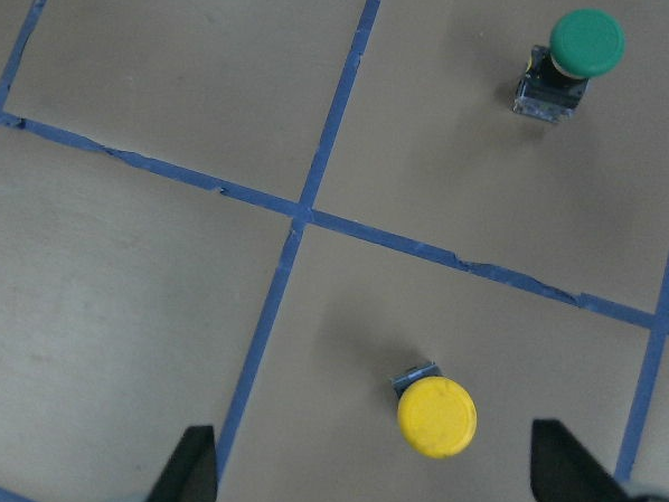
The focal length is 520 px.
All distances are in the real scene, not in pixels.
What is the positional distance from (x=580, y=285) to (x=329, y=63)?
0.729 ft

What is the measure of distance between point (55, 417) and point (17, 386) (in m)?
0.035

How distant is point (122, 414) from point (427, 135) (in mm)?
274

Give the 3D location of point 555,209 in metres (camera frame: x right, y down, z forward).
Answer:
(0.143, -0.027, 0.334)

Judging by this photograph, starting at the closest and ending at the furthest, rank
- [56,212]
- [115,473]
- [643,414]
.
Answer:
[643,414] → [115,473] → [56,212]

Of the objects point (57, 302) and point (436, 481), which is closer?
point (436, 481)

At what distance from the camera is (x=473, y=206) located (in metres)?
0.338

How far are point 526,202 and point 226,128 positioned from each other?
0.208 m

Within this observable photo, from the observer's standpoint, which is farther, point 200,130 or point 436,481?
point 200,130

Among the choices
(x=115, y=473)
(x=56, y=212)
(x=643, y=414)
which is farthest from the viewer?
(x=56, y=212)

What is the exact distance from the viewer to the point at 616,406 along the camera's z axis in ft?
1.042

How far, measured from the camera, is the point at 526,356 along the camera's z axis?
0.325 m

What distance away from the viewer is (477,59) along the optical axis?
0.349 m

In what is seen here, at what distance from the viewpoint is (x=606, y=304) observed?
12.76 inches

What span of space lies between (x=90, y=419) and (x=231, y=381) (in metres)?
0.098

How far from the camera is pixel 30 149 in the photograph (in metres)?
0.367

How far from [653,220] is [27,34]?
455 mm

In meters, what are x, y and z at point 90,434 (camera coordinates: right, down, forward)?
(-0.161, 0.121, 0.342)

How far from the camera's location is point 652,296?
323mm

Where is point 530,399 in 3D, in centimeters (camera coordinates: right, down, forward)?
(12.2, 9.3, 32.2)

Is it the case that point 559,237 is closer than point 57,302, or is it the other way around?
point 559,237

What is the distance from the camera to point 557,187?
0.335m

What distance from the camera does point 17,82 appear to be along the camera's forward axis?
374mm
